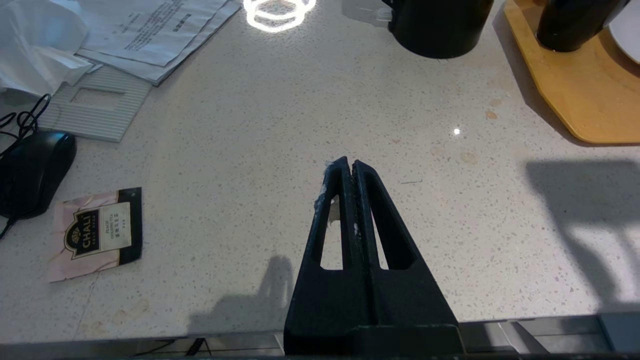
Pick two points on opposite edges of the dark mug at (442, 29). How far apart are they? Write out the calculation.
Physical size ≈ 13.0 cm
Edges: (389, 29), (482, 29)
Apparent size = 482 − 389 = 93 px
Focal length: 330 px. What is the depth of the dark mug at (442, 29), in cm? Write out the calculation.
Depth = focal length × physical size / apparent size = 330 × 13.0 / 93 = 46.1 cm
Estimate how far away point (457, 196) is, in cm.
36.6
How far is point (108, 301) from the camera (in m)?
0.313
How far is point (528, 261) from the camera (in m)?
0.331
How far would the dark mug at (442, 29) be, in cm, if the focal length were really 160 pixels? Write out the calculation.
Depth = focal length × physical size / apparent size = 160 × 13.0 / 93 = 22.4 cm
